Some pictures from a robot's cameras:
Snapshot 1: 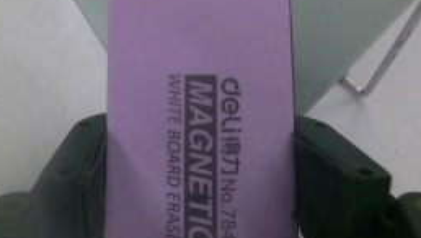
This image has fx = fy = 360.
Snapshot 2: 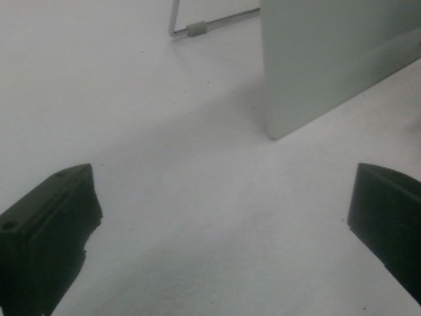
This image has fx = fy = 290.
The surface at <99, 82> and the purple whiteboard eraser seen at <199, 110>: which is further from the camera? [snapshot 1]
the surface at <99, 82>

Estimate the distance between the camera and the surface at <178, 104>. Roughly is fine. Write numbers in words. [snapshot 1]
three inches

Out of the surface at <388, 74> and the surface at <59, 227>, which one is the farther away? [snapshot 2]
the surface at <388, 74>

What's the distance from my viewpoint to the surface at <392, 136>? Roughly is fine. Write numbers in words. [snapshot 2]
eight inches

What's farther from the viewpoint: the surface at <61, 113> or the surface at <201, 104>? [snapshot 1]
the surface at <61, 113>

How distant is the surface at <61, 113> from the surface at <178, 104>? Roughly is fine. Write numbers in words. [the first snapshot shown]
six inches

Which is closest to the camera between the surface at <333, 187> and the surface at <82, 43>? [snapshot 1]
the surface at <333, 187>

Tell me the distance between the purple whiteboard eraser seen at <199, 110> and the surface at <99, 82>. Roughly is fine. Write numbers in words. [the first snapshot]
six inches

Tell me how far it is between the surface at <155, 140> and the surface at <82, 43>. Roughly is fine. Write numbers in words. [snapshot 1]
eight inches

